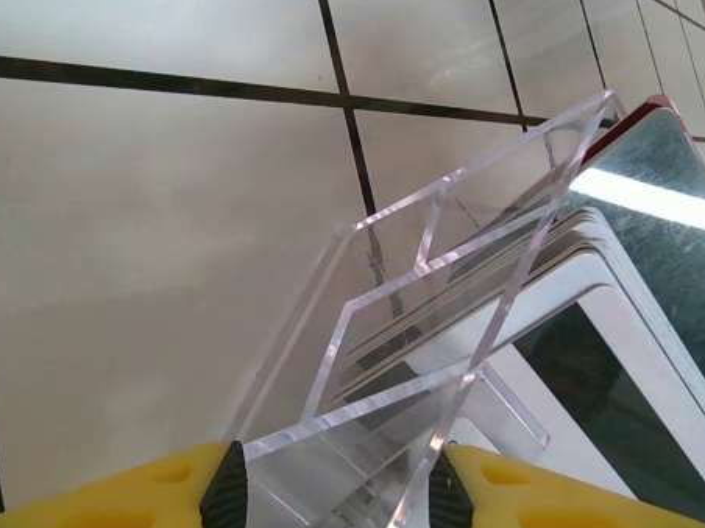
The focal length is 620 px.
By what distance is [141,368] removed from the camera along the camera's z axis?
0.110 metres

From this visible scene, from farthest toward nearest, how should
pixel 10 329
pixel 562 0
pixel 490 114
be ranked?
pixel 562 0 → pixel 490 114 → pixel 10 329

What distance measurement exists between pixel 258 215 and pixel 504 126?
126 millimetres

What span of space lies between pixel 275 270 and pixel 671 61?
0.394 m

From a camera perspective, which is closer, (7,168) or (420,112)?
(7,168)

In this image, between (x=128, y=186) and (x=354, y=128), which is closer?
(x=128, y=186)

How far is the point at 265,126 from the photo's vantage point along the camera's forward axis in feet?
0.468

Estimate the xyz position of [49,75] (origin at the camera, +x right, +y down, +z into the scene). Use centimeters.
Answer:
(-5.5, -3.4, 10.7)

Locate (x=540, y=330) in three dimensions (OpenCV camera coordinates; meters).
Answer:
(0.030, 0.011, 0.101)

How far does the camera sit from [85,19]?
11.5 centimetres

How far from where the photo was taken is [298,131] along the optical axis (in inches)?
5.91

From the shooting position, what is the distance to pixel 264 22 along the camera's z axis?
0.149m

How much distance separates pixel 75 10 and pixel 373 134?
0.273 feet

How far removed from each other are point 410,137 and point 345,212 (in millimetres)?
41

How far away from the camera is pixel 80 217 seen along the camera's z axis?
0.350ft

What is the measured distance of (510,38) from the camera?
9.74 inches

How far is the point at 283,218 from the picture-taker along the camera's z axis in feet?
0.463

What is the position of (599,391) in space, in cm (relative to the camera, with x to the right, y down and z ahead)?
(4.1, 2.1, 10.5)

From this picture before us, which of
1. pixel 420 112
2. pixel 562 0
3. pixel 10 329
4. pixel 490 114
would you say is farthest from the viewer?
pixel 562 0

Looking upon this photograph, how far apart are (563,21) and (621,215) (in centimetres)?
22.1

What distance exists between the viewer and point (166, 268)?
0.117 m

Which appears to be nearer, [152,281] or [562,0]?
[152,281]

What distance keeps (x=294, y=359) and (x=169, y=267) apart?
0.114 ft
